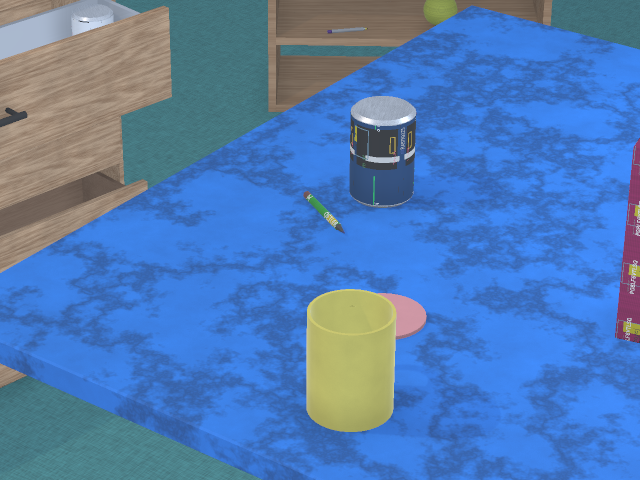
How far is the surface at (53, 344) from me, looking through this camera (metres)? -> 1.89 meters.
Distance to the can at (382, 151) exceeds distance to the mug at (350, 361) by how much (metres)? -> 0.39 meters.
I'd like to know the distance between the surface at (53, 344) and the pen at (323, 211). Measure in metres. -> 0.38 meters.
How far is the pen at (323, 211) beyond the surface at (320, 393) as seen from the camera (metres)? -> 0.37 meters.
